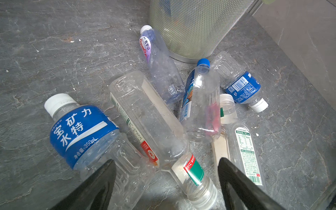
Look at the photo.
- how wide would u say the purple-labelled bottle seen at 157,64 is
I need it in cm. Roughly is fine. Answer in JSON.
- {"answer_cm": 5}
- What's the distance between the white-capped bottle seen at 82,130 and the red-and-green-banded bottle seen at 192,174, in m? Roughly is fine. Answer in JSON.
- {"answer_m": 0.14}
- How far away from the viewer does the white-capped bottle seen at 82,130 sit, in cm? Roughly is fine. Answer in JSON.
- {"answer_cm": 13}
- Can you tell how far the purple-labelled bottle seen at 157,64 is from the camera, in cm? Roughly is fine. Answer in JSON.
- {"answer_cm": 23}
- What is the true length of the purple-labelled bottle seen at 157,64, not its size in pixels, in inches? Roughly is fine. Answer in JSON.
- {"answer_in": 7}
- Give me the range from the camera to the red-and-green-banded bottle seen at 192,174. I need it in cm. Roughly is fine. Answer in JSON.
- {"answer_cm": 16}
